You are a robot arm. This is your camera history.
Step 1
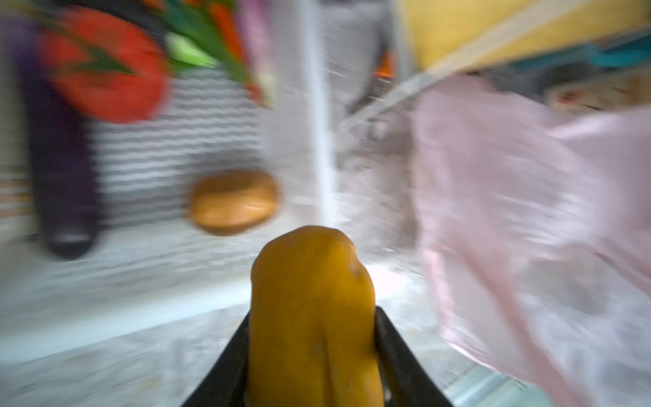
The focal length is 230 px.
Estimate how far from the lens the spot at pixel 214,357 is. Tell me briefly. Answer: Depth: 26cm.
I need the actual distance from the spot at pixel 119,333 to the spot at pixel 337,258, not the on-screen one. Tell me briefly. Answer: About 28cm apart.
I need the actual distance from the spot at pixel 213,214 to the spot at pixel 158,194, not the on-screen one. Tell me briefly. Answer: Estimated: 8cm.
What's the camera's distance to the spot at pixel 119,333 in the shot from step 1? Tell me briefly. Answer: I'd estimate 23cm.
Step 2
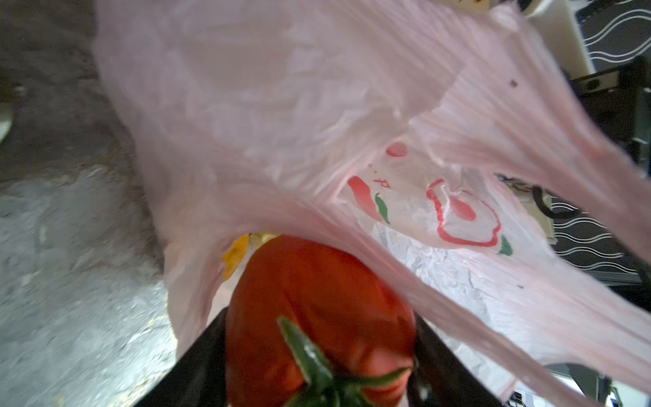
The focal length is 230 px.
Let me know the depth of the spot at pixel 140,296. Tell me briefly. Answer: Maybe 18cm.
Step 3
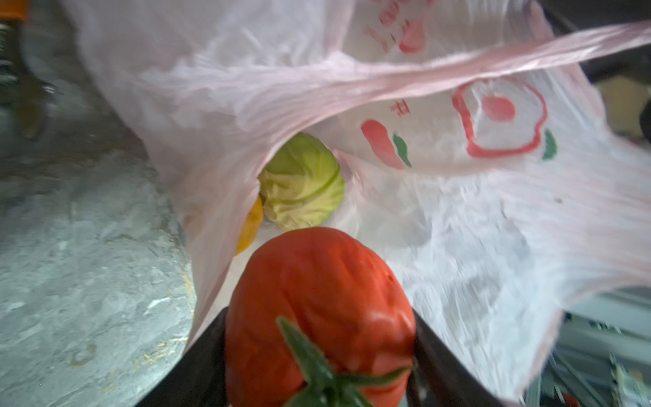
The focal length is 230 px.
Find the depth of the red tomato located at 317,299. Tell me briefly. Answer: Approximately 7cm.
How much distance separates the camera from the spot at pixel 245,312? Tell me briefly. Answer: Roughly 7cm from the viewpoint.
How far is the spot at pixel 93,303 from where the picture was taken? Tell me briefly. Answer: Close to 18cm.
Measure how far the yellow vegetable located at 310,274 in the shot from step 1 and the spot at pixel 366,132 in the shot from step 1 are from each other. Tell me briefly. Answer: About 26cm.
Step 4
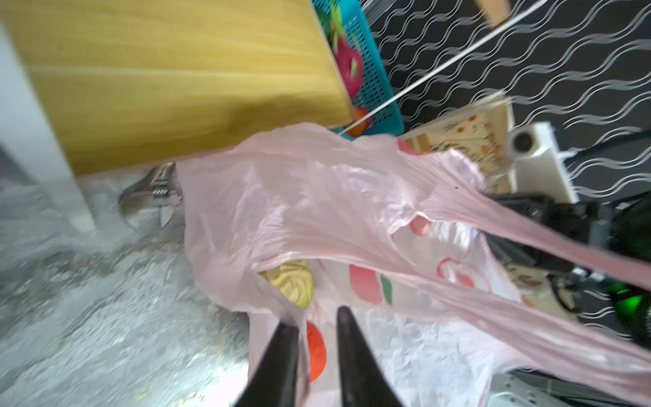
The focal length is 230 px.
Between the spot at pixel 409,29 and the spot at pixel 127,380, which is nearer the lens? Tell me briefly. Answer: It looks like the spot at pixel 127,380 is nearer.
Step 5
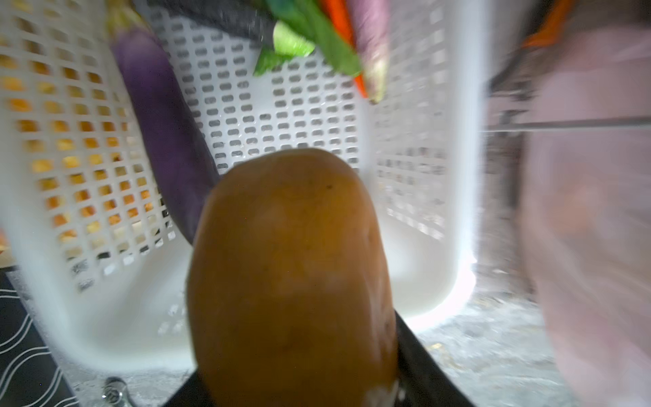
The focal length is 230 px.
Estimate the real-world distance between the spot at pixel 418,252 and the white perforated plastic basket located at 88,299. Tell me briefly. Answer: Straight line: 23cm.
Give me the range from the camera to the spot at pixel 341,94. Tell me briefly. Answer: 21cm, roughly.
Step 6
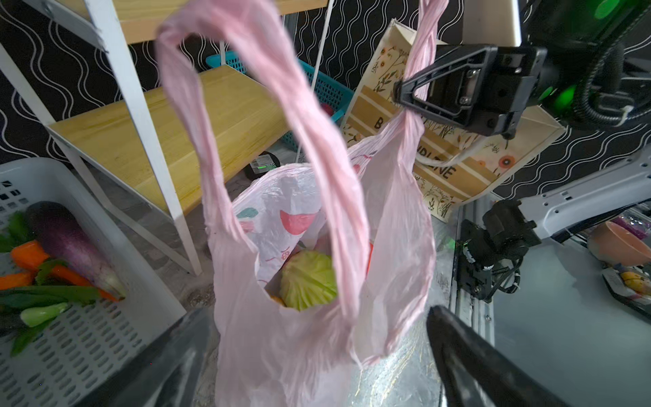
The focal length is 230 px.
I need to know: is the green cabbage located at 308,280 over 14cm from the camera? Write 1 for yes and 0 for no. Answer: 1
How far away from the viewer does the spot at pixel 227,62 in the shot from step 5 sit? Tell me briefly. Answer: I'd say 20cm.
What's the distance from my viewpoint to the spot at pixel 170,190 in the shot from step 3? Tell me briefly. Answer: About 21cm.
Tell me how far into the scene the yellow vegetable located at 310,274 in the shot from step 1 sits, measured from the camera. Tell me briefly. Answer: Looks like 8cm.
